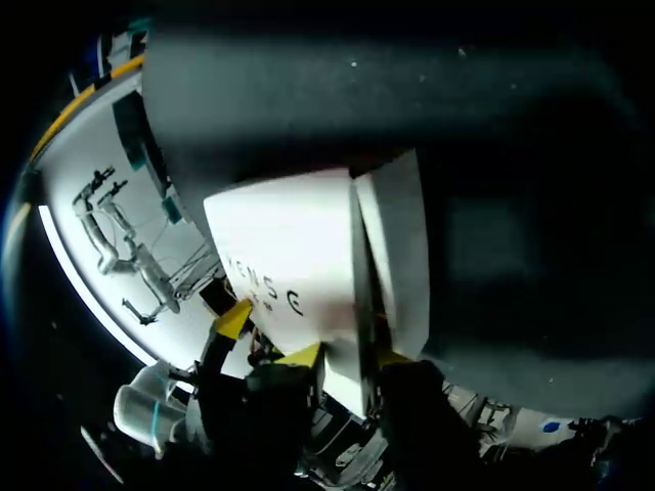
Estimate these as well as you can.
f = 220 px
In the comparison between point (407, 123) and point (254, 240), the closer to the camera is point (407, 123).
Measured in 3D, the distance from point (400, 188) to point (405, 137) is 2.8cm.
The straight-line distance between point (197, 265) and point (337, 182) is 198.4cm.
